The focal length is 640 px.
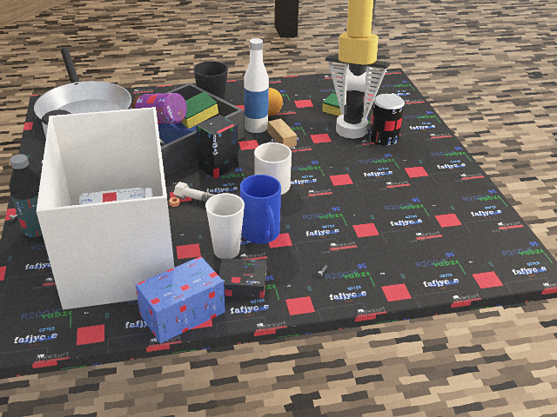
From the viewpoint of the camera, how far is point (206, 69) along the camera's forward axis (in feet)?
5.555

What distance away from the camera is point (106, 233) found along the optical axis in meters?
1.038

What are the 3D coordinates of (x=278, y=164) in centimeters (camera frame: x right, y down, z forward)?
(-0.1, -9.3, 134.7)

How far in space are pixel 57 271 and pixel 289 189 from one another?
54.7 cm

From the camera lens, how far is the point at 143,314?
1094 millimetres

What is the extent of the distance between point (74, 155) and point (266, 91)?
1.648 feet

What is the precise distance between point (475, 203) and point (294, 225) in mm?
406

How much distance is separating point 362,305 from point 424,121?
2.304 ft

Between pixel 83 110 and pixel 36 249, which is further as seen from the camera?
pixel 83 110

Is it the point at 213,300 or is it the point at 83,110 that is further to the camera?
the point at 83,110

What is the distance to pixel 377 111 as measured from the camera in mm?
1520

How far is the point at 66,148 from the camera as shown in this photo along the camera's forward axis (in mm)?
1260

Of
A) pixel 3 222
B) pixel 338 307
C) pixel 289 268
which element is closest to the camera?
pixel 338 307

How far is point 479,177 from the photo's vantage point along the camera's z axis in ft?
4.822

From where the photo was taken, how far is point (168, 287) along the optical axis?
3.482 feet

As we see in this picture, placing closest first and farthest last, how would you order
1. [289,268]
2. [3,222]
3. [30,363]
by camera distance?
[30,363] → [289,268] → [3,222]

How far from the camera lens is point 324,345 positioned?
2119mm

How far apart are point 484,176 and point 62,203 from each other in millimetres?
927

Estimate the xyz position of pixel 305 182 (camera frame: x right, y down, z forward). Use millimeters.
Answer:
(60, -60, 1441)

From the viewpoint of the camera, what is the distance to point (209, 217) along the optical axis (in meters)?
1.175

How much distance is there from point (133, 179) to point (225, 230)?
0.916 feet

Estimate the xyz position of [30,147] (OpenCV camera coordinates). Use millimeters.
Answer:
(-596, -147, 1529)
